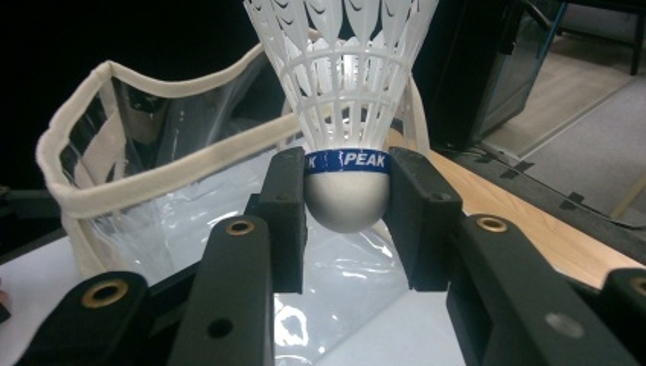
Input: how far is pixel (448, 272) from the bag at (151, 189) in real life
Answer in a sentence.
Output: The distance is about 10.7 centimeters.
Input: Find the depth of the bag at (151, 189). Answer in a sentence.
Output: It's 12.5 centimeters away.
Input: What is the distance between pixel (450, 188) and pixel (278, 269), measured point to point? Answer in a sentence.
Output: It's about 4.7 centimeters.
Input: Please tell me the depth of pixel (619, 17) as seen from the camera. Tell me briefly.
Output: Close to 240.4 centimeters.
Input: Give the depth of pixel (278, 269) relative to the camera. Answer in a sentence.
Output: It's roughly 8.0 centimeters from the lens.
